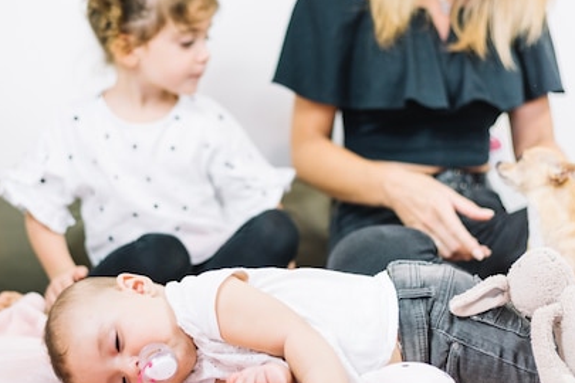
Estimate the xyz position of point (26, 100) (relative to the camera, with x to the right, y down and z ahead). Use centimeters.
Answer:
(-60, -21, 220)

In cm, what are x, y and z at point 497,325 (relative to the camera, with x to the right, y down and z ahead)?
(25, 16, 115)

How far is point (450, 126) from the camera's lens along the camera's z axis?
1.71m

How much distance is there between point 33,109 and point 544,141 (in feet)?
3.75

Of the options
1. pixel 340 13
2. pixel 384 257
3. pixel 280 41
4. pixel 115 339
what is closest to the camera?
pixel 115 339

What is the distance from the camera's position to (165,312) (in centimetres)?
115

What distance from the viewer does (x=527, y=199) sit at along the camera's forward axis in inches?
58.0

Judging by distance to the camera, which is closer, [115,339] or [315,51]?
[115,339]

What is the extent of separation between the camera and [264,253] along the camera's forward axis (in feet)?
5.44

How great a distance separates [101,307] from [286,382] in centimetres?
25

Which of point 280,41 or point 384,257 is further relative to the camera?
point 280,41

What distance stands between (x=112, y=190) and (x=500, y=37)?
2.47 ft

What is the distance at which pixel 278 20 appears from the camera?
7.16 ft

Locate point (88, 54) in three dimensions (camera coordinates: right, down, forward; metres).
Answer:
(-0.46, -0.31, 2.19)

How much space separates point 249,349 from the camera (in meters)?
1.15

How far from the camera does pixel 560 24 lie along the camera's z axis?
7.33 ft

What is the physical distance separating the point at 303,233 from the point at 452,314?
2.97ft

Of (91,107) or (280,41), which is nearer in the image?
(91,107)

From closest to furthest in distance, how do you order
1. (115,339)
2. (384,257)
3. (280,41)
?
(115,339), (384,257), (280,41)

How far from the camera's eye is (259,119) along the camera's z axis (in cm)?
221

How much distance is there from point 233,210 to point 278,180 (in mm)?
107

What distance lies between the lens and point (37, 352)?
1.40 m

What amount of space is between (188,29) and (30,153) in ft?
1.23
